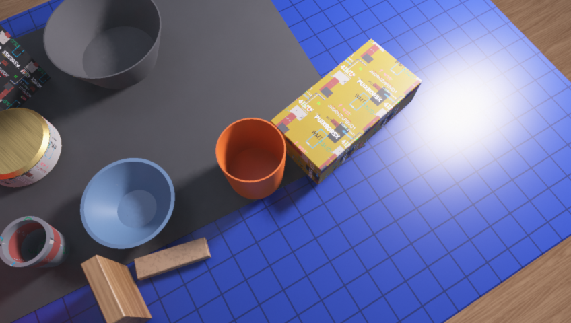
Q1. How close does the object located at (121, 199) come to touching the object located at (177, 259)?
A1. around 0.019 metres

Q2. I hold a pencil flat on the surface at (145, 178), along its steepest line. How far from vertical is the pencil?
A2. around 40°

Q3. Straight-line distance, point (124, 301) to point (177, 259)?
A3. around 0.070 metres

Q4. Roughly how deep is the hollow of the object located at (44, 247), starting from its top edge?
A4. around 0.047 metres

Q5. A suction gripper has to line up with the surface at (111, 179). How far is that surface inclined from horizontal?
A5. around 52°

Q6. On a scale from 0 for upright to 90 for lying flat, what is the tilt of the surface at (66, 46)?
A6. around 21°

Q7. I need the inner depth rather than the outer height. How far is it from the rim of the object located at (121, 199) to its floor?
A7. around 0.028 metres

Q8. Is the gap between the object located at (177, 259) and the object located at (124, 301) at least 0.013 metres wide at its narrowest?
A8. no

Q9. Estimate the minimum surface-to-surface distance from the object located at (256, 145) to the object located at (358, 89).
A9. around 0.008 metres

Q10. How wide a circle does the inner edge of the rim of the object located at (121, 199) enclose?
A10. around 0.088 metres

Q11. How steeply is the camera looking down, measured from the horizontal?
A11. around 68°

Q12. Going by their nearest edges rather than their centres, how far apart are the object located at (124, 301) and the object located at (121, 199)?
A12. around 0.012 metres

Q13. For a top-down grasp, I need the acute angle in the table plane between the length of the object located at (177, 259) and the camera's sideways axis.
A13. around 18°

